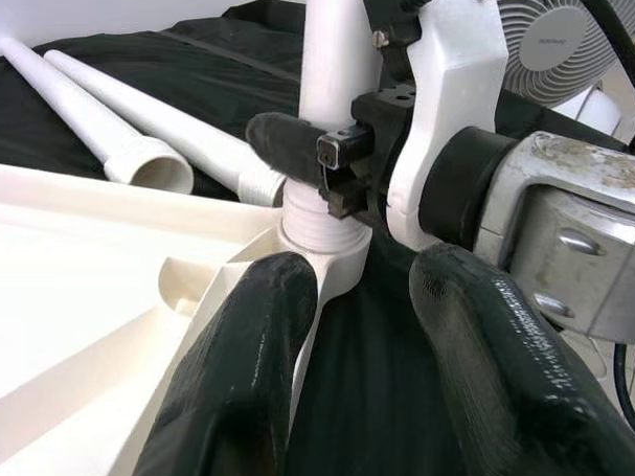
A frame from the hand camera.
> Could you estimate how far the point at (6, 48) is from the camera? Give it in centimetres.
44.6 cm
> Could you estimate how far the point at (114, 120) is from the camera? Give it in centimetres.
35.0 cm
> Could you estimate how far the point at (477, 326) is from the camera? Give it in centimetres.
6.7 cm
> Could you estimate how far the point at (516, 309) is from the camera? Give it in centimetres.
6.5 cm
> Could you estimate how far the point at (20, 42) is from the camera? Give it in centimetres.
45.2 cm
> Could you estimate how far the point at (462, 47) is from the camera? Give it in centimetres.
12.8 cm
